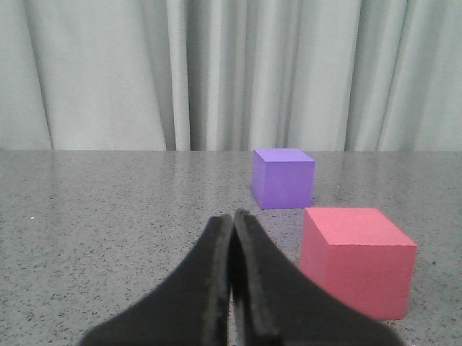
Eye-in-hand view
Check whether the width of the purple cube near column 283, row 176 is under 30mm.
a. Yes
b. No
b.
